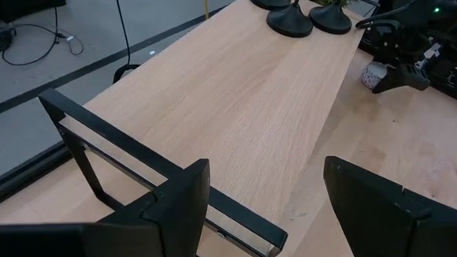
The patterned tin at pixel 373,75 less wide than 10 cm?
yes

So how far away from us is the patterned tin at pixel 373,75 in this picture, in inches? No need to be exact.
21 in or so.

